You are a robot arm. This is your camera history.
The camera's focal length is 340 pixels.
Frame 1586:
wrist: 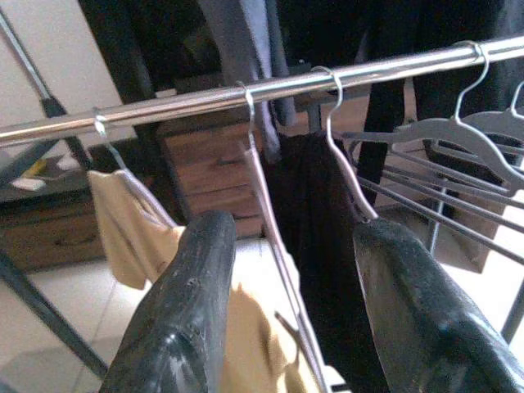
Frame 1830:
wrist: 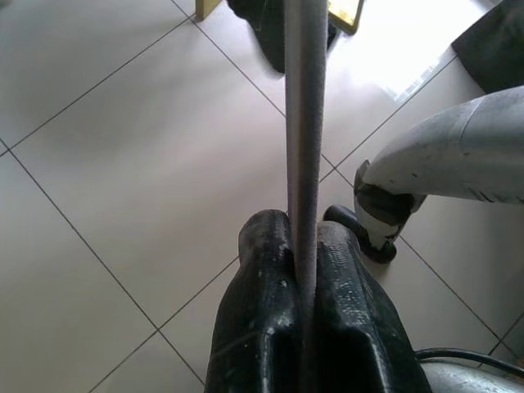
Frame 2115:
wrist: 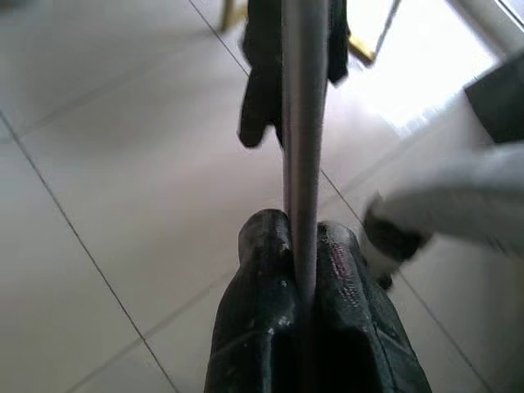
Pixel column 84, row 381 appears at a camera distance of 29 inches.
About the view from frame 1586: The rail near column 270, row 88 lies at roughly 12 inches from the camera.
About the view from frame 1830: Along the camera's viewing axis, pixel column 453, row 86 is 37 inches out.
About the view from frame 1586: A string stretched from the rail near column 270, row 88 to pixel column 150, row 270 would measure 10 inches.
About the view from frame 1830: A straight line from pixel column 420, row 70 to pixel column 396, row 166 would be 27 inches long.
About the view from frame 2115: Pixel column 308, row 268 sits 3 inches from the camera.
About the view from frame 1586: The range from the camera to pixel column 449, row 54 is 12 inches.
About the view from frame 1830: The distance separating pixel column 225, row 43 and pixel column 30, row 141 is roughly 22 inches.
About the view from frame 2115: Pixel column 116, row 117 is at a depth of 34 inches.
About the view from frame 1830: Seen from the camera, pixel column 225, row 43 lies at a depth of 35 inches.
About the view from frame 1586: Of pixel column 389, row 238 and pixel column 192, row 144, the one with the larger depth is pixel column 192, row 144.
